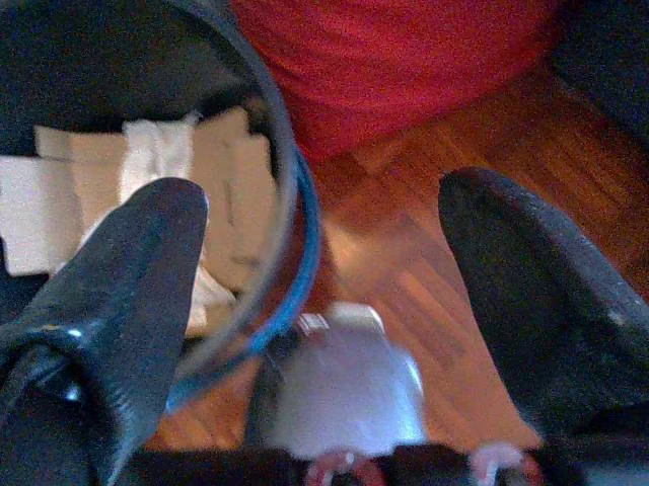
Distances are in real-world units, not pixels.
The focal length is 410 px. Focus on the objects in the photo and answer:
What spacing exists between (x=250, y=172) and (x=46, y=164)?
0.611 feet

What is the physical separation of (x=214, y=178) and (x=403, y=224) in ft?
0.727

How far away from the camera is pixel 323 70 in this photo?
340 millimetres

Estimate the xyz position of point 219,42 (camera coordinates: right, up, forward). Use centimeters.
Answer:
(-6.7, 13.2, 26.8)

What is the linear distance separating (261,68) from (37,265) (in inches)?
10.05

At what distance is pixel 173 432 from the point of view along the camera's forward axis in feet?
1.540

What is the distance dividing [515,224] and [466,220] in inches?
0.71

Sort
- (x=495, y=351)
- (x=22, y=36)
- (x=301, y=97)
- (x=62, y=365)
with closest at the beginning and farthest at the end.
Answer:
(x=62, y=365) < (x=495, y=351) < (x=22, y=36) < (x=301, y=97)

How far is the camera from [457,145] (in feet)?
1.555

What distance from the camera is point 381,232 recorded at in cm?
47.1

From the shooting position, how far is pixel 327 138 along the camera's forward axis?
1.391 ft

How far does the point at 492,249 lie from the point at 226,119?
0.308 meters

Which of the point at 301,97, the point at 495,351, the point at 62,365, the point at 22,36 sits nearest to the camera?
the point at 62,365

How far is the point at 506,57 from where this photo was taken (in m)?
0.409

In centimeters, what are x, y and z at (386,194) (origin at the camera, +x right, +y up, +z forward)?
(7.7, 5.3, 47.4)

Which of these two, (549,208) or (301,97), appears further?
(301,97)

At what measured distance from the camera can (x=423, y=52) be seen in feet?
1.100

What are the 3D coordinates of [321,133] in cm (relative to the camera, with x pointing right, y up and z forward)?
(0.1, 11.0, 41.7)

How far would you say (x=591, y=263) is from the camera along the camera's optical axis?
60mm

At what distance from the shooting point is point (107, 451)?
0.200 ft

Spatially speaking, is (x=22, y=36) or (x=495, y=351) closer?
(x=495, y=351)

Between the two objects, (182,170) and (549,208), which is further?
(182,170)

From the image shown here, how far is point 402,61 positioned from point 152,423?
0.337 meters
